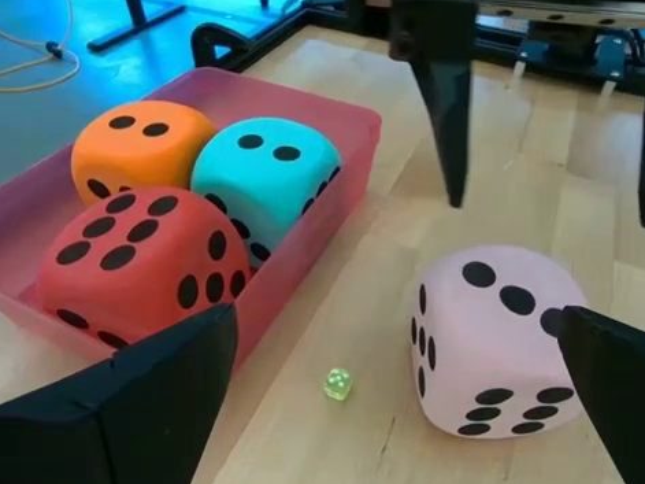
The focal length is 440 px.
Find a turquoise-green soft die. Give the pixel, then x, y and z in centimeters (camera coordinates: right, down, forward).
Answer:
(264, 161), at (-3.5, -5.0, 27.9)

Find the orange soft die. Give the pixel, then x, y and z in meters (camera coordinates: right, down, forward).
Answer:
[137, 140], at (-0.116, -0.064, 0.289)

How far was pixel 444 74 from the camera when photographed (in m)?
0.195

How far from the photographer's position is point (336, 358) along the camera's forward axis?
27.7cm

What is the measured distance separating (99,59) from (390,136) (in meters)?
2.215

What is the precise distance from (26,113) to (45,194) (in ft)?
6.211

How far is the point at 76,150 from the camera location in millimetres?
291

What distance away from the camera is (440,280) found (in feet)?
0.688

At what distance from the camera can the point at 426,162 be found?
0.408 metres

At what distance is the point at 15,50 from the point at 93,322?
2.598 metres

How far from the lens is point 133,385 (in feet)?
0.224

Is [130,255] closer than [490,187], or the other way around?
[130,255]

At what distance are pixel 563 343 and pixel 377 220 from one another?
261 mm

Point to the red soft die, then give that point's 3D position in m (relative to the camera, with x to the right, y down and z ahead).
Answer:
(137,263), at (-0.083, 0.010, 0.205)

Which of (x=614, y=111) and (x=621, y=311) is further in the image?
(x=614, y=111)

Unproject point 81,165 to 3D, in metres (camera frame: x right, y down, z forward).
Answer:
(-0.152, -0.049, 0.291)

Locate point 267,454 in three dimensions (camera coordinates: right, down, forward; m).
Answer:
(-0.029, 0.115, 0.239)

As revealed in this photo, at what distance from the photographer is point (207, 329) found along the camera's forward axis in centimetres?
9.2

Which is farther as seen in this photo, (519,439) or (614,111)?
(614,111)

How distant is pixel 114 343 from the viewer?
0.731ft
